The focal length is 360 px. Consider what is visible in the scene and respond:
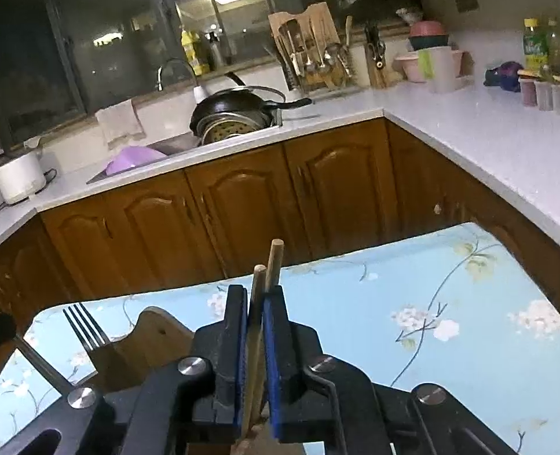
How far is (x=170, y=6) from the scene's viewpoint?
1.513 m

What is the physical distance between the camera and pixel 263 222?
4.239ft

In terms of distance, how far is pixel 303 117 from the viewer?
1222 millimetres

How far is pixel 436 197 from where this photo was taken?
0.835 metres

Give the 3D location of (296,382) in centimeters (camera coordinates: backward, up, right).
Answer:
(-7.5, -3.5, 0.4)

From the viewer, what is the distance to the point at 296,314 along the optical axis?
0.432 meters

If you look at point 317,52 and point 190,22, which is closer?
point 317,52

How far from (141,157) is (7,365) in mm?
1112

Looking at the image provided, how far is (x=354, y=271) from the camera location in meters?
0.474

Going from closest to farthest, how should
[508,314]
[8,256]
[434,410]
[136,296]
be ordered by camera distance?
[434,410]
[508,314]
[136,296]
[8,256]

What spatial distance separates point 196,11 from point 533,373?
6.217 feet

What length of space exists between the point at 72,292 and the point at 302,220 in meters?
1.065

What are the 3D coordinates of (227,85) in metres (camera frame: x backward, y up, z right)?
(-1.499, 0.634, -0.230)

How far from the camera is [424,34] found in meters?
1.244

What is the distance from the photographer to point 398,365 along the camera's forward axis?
325 mm

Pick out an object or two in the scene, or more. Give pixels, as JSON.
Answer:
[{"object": "fork", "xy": [84, 325]}]

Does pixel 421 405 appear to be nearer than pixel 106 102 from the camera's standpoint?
Yes

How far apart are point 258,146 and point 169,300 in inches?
29.07
